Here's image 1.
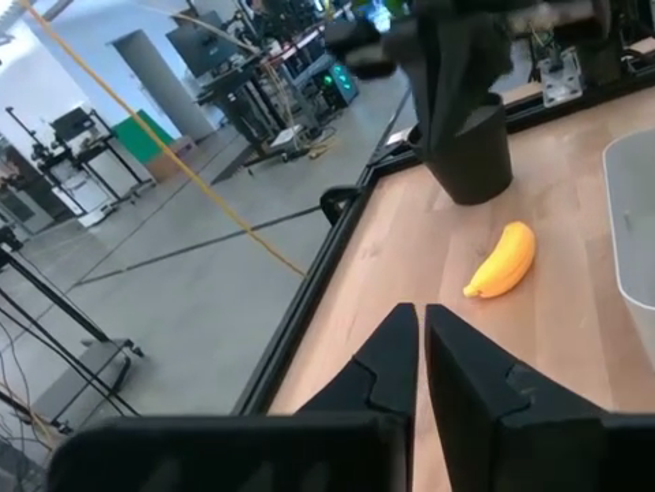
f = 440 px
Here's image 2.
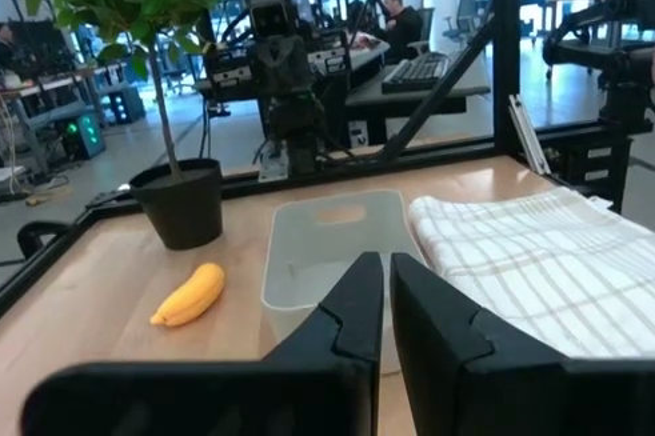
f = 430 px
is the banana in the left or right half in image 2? left
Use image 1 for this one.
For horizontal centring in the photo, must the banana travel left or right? left
